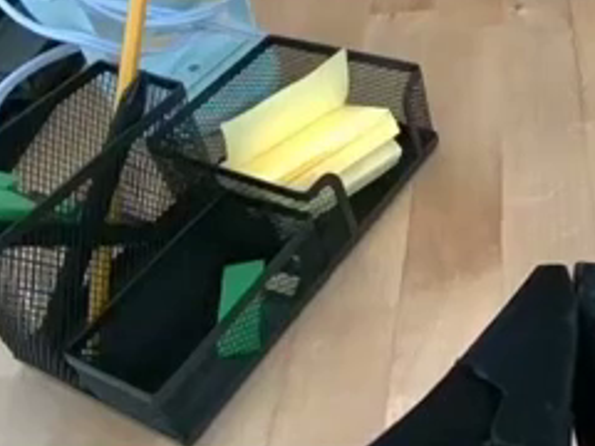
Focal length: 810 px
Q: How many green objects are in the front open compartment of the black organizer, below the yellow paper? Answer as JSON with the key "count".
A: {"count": 1}
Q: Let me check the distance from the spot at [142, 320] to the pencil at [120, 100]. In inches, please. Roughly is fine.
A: roughly 4 in
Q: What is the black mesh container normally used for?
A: Holding desk supplies
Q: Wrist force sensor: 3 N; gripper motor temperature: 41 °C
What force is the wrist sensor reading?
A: The wrist force sensor reads 3 N.
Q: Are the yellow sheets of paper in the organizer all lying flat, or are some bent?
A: Some are bent upward
